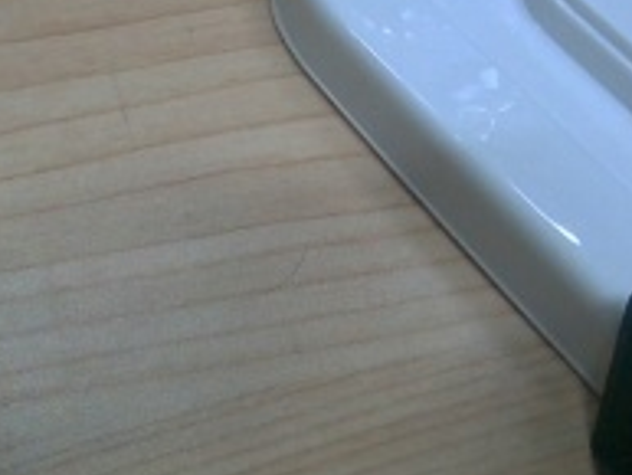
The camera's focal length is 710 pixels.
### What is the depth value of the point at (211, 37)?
12.9 cm

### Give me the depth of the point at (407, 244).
11.5 cm

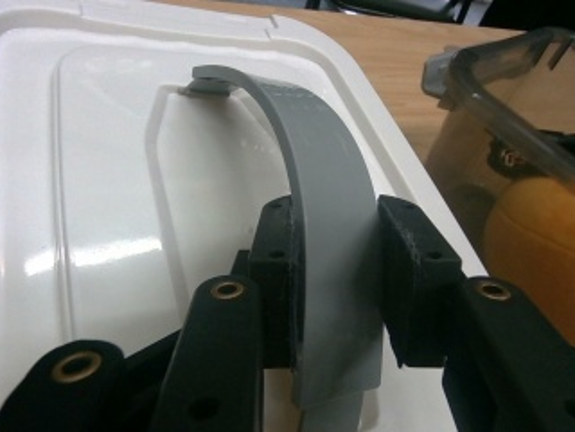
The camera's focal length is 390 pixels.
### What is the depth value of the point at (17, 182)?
14.0 cm

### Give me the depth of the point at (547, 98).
27.5 cm

